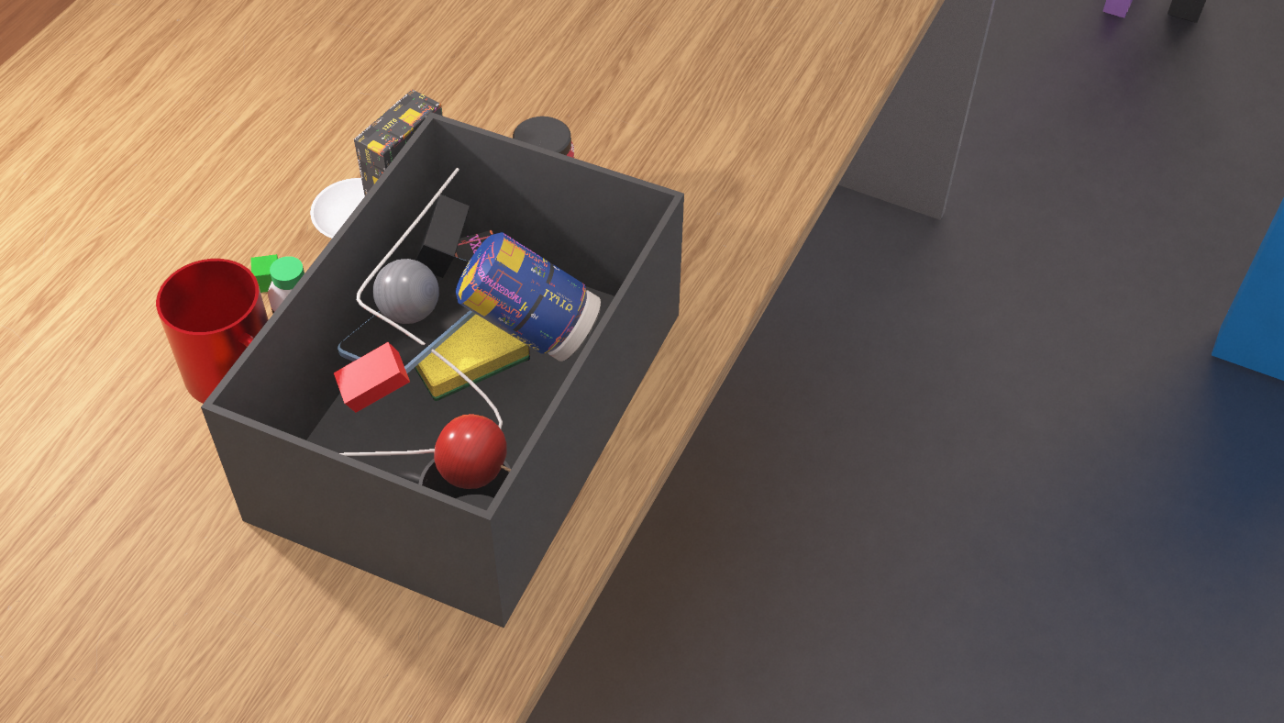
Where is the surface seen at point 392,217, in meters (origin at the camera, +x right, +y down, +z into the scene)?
(-0.232, -0.134, 1.403)

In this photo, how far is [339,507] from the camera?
123.2cm

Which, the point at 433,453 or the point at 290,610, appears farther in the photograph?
the point at 433,453

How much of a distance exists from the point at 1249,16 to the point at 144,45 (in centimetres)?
206.5

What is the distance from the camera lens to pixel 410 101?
4.707 feet

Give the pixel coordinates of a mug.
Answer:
(206, 309)

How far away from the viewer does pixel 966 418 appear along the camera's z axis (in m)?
2.248

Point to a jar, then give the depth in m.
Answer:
[527, 297], 1.278 m

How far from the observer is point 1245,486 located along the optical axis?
85.71 inches

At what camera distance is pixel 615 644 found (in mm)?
2010

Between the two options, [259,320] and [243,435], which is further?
[259,320]

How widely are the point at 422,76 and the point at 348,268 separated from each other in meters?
0.427

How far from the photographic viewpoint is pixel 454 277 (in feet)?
4.540

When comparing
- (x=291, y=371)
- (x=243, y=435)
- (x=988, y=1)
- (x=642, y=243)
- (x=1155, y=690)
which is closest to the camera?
(x=243, y=435)

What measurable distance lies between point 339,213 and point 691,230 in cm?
36.6

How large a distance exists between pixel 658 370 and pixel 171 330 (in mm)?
449

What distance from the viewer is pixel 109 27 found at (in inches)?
68.98

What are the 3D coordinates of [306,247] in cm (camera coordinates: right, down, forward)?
(-34.3, -11.7, 154.0)

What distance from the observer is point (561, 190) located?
1.413m
